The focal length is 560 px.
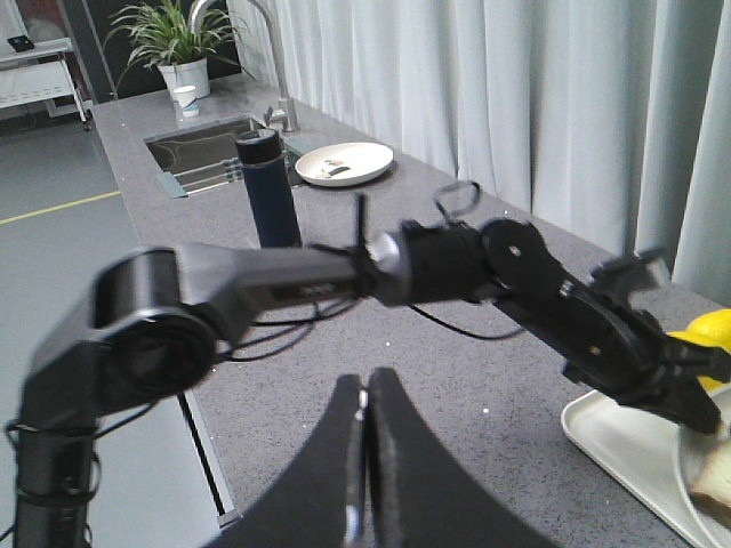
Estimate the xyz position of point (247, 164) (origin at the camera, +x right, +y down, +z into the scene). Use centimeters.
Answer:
(-17.3, -14.4, 84.8)

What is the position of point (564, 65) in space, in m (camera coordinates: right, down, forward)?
(0.309, -0.297, 0.862)

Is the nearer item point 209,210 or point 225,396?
point 225,396

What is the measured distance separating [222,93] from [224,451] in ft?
6.092

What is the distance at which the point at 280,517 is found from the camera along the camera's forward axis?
0.218 ft

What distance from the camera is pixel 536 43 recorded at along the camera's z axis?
35.36 inches

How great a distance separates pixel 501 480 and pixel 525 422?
7.8cm

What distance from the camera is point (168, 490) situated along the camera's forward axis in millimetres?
1661

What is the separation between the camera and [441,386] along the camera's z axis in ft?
2.136

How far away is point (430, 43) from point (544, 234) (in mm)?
441

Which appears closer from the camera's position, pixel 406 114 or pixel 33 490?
pixel 33 490

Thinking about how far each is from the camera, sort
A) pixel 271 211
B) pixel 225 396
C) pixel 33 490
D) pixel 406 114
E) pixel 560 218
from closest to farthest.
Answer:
pixel 33 490 < pixel 225 396 < pixel 271 211 < pixel 560 218 < pixel 406 114

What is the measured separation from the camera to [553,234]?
933mm

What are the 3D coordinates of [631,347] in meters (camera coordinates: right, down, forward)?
(0.203, 0.065, 0.427)

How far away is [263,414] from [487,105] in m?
0.679

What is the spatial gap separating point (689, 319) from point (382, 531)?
761 mm

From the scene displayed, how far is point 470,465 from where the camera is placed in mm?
552

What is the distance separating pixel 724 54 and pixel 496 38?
356mm

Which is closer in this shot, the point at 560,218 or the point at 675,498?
the point at 675,498

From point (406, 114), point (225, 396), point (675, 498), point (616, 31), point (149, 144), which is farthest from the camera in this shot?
point (149, 144)

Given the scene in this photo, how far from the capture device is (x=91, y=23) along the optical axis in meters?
2.194

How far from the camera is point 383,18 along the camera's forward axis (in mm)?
1236

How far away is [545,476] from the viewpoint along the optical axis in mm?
531
